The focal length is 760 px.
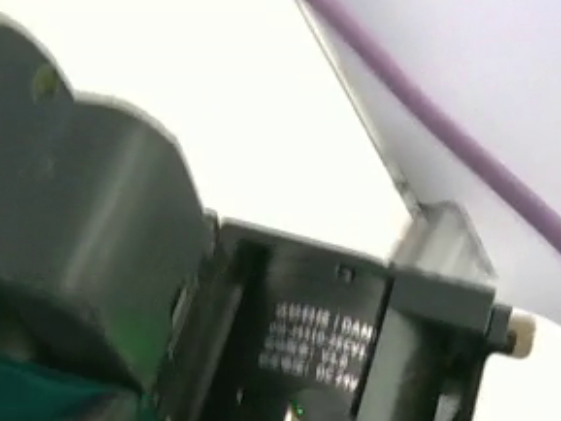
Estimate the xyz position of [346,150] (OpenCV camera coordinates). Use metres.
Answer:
(0.046, -0.041, 0.555)

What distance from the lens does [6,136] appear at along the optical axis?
12.8cm

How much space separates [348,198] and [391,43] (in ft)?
0.388

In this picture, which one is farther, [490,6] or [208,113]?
[490,6]

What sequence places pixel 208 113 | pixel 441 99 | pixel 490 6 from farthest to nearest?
pixel 441 99
pixel 490 6
pixel 208 113

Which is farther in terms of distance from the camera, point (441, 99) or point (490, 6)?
point (441, 99)

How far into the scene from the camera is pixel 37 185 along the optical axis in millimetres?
123

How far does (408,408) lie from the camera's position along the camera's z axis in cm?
17.8

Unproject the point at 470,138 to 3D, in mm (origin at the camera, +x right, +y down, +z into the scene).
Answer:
(144, -53, 598)

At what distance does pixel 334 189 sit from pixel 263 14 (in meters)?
0.125

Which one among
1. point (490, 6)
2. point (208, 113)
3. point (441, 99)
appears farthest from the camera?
point (441, 99)

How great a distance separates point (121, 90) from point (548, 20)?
27.9 cm

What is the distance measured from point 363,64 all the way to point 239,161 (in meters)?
0.163

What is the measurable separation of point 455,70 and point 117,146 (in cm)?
47.3

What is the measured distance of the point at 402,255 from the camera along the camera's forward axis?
0.603 meters

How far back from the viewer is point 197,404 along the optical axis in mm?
180

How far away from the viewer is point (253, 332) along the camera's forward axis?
0.607 feet

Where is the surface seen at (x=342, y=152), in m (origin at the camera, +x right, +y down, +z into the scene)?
(0.043, -0.040, 0.553)

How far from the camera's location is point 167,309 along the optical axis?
15.6 centimetres

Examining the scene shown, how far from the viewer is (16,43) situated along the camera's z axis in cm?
13.8

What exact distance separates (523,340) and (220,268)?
0.077 metres

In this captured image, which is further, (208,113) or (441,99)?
(441,99)

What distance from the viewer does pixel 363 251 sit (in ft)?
1.839
